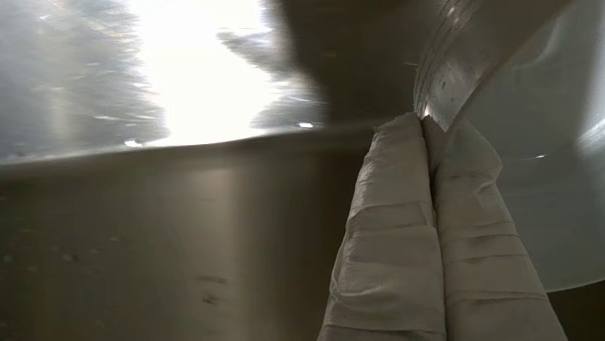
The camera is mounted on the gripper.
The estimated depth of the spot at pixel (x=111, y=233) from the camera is 281 mm.
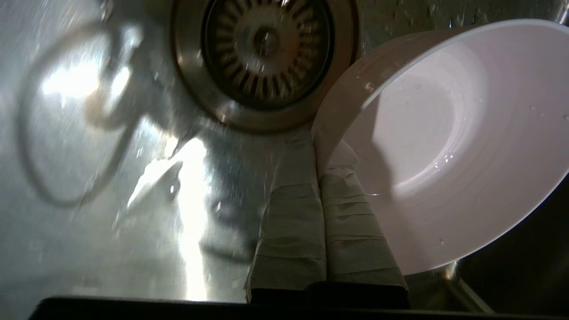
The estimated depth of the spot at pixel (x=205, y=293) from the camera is 273 mm.
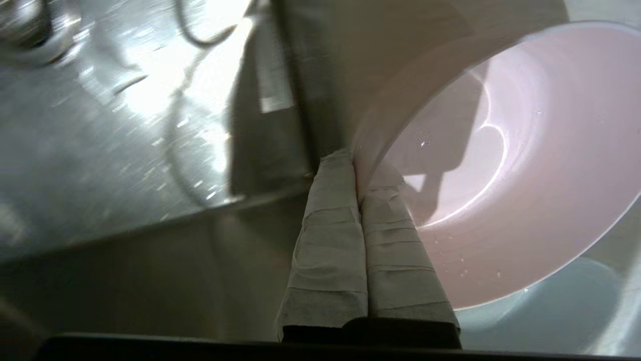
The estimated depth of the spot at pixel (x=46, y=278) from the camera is 397 mm.
